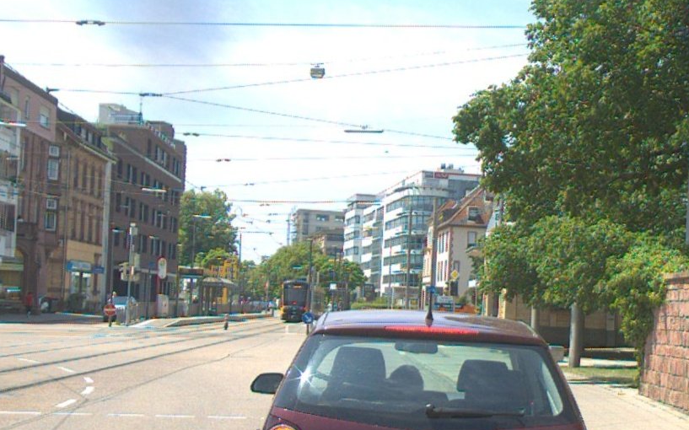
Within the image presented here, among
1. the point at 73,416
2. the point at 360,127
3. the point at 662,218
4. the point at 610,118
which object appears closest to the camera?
the point at 73,416

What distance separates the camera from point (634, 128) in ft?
103

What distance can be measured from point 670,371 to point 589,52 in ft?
20.3

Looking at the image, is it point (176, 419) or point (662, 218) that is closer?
point (176, 419)

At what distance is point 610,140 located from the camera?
89.4ft

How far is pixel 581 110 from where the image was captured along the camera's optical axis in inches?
1178

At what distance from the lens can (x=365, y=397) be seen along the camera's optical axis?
611 cm

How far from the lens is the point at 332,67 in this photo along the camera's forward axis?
43328 millimetres

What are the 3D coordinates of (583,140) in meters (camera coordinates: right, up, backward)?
(4.74, 1.41, -26.96)

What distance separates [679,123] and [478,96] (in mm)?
6092

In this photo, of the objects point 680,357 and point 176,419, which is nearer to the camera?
point 176,419

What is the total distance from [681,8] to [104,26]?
483 inches

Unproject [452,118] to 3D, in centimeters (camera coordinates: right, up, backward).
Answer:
(230, 195, -2906)

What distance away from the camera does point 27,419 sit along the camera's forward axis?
16.8 meters

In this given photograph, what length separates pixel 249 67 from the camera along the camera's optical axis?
143 ft

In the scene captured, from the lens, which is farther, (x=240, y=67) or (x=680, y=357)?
(x=240, y=67)

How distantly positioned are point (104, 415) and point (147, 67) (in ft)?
88.9

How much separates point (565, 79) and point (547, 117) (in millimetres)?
1973

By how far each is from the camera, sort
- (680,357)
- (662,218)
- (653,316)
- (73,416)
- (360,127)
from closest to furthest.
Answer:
(73,416) < (680,357) < (653,316) < (662,218) < (360,127)

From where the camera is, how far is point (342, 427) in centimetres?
577

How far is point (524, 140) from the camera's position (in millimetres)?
26742

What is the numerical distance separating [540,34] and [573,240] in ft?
40.6

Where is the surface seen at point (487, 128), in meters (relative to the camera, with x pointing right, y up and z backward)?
(3.02, 1.72, -28.60)
